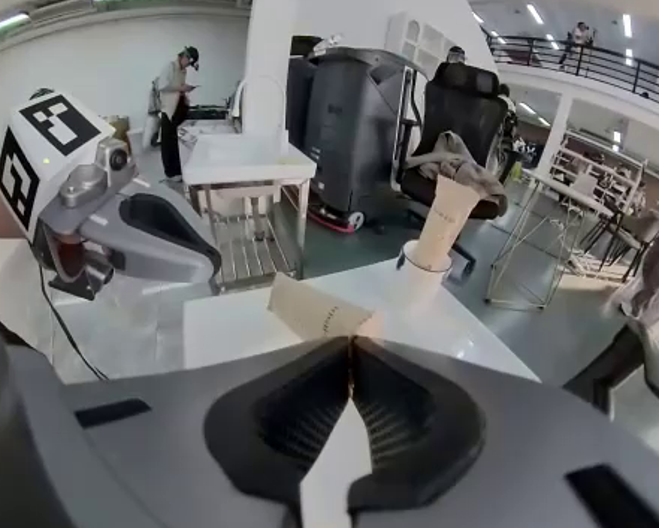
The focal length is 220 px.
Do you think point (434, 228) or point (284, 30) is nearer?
point (434, 228)

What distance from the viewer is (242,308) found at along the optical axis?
31.4 centimetres

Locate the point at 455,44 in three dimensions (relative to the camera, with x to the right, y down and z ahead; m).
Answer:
(1.604, -2.857, 1.843)

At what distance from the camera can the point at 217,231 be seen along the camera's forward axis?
1483 mm

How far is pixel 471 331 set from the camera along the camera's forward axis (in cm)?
31.4

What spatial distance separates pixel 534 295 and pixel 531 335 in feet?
1.214

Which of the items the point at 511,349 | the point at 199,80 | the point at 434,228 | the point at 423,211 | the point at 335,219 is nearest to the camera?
the point at 434,228

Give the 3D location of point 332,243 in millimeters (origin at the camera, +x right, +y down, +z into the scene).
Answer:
(16, -119, 1294)

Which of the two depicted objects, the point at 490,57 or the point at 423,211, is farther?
the point at 490,57

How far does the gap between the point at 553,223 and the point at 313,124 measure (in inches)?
125.02

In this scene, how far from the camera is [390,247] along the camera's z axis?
130.7cm

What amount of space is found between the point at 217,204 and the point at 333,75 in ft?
3.778

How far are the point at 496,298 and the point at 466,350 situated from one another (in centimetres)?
104.2

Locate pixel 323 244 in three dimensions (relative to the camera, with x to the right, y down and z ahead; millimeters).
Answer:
(-35, -109, 1283)

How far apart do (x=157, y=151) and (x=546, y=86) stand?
7.848 meters

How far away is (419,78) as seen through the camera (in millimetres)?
998

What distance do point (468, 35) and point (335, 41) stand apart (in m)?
2.852

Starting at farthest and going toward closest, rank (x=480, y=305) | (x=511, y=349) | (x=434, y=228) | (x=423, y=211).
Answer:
(x=423, y=211) → (x=480, y=305) → (x=511, y=349) → (x=434, y=228)

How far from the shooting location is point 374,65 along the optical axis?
83.9 cm

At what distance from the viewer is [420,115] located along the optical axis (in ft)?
3.779

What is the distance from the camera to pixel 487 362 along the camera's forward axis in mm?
274

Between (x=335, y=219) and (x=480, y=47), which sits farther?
(x=480, y=47)

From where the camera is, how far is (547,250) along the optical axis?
152.3cm
